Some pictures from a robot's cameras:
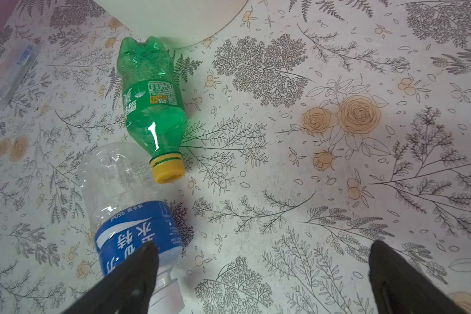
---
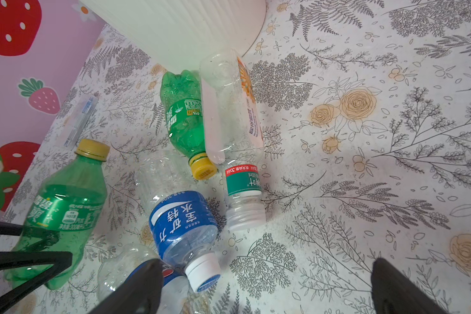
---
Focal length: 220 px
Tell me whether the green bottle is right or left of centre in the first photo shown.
left
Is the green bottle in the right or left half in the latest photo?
left
